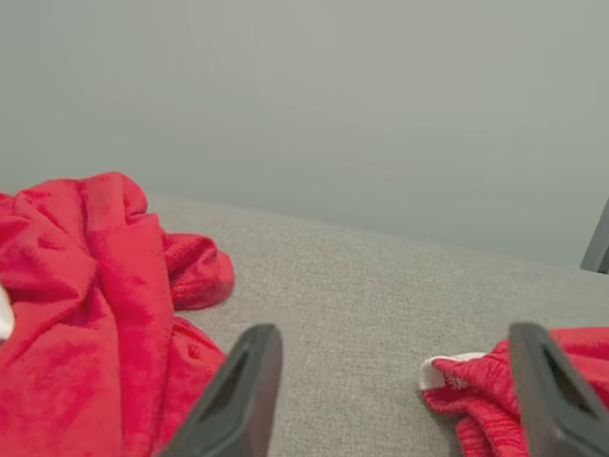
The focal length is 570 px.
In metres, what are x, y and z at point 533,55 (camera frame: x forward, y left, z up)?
(0.634, -0.257, 0.196)

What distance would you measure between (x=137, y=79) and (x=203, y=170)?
0.119 meters

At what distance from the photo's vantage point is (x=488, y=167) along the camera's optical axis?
690mm

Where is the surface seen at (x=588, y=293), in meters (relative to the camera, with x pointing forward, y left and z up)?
(0.394, -0.210, -0.046)

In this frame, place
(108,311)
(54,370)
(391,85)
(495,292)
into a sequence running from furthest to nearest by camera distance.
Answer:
1. (391,85)
2. (495,292)
3. (108,311)
4. (54,370)

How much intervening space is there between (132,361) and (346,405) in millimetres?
91

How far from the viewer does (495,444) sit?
0.625ft

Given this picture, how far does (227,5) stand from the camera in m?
0.654

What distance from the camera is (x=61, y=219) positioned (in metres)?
0.320

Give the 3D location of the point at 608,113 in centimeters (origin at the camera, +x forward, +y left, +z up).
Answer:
(64.7, -35.9, 14.0)

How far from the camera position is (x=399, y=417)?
0.246 meters

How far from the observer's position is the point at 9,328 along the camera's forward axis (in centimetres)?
21.1

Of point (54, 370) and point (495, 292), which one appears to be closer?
point (54, 370)

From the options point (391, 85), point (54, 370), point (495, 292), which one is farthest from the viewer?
point (391, 85)

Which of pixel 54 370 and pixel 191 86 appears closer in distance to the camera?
pixel 54 370

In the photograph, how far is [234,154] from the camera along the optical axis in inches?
28.28

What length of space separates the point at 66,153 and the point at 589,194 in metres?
0.639

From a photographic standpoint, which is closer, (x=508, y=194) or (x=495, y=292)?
(x=495, y=292)

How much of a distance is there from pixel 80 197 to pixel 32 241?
0.331 feet

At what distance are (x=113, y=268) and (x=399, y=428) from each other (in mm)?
144

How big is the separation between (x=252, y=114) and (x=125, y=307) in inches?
18.69

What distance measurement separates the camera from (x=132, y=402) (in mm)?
211

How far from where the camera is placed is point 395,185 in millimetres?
712
